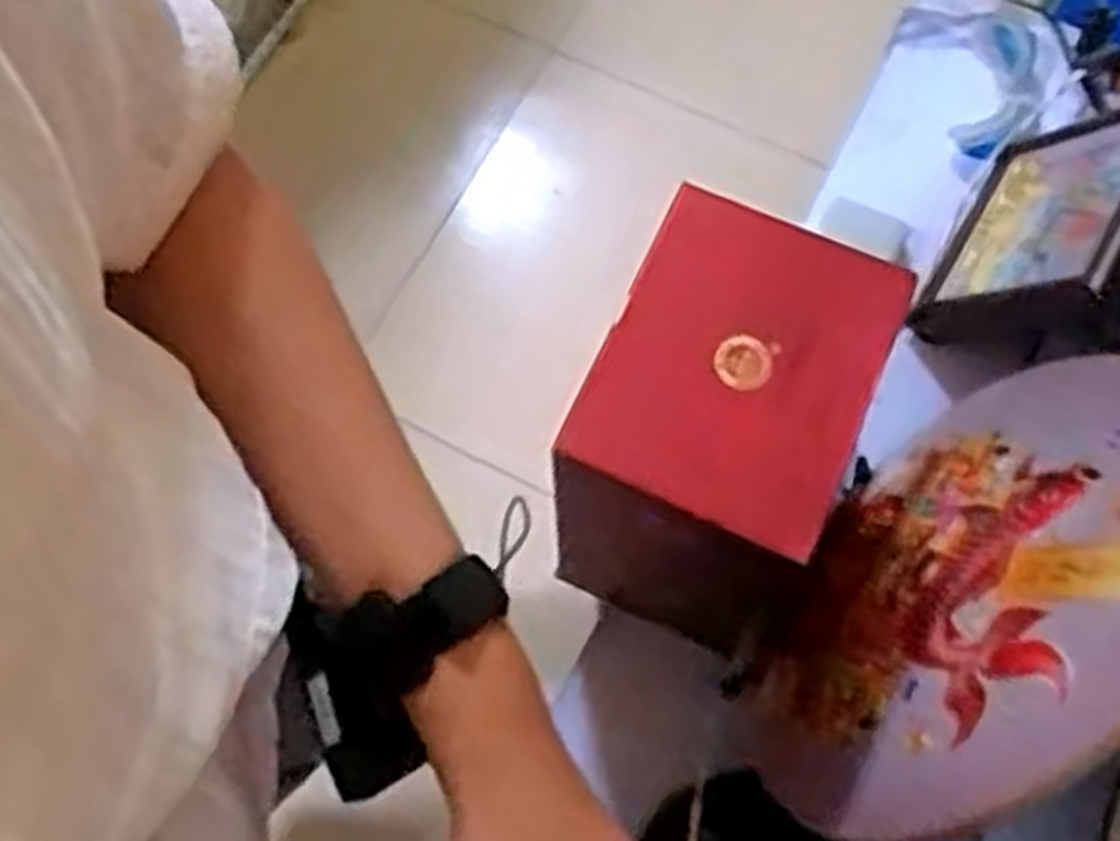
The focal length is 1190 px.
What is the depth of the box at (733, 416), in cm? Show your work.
Edge pixels: (800, 225), (633, 617)
Physical size ≈ 23.7 cm
Apparent size = √((800 - 633)² + (617 - 225)²) = 426 px
Distance from the camera = focal length × physical size / apparent size = 1190 × 23.7 / 426 = 66.2 cm
